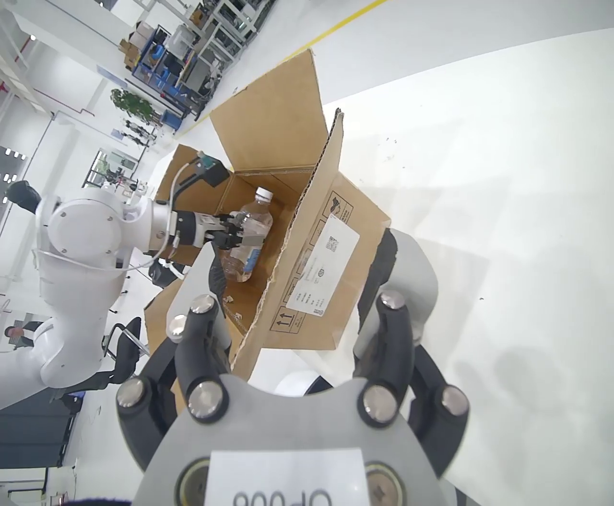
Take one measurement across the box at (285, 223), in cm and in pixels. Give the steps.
Actual size ≈ 41.1 cm
Opposite edges: (239, 92), (330, 349)
Size in pixels = √((330 - 239)² + (349 - 92)²) = 273 px
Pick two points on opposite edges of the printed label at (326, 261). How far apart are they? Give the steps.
Actual size ≈ 12.6 cm
Opposite edges: (303, 311), (345, 224)
Size in pixels = √((345 - 303)² + (311 - 224)²) = 97 px
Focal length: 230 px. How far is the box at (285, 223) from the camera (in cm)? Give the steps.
Distance from the camera = focal length · actual size / size in pixels = 230 · 41.1 / 273 = 34.6 cm
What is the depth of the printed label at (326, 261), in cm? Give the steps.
Distance from the camera = focal length · actual size / size in pixels = 230 · 12.6 / 97 = 29.9 cm
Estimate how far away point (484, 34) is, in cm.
97.9
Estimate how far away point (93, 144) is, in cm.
580.9
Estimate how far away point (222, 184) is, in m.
0.493
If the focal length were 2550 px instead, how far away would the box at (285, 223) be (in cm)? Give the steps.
Distance from the camera = focal length · actual size / size in pixels = 2550 · 41.1 / 273 = 383.9 cm
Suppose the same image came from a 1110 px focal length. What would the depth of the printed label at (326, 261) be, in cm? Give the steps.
Distance from the camera = focal length · actual size / size in pixels = 1110 · 12.6 / 97 = 144.2 cm
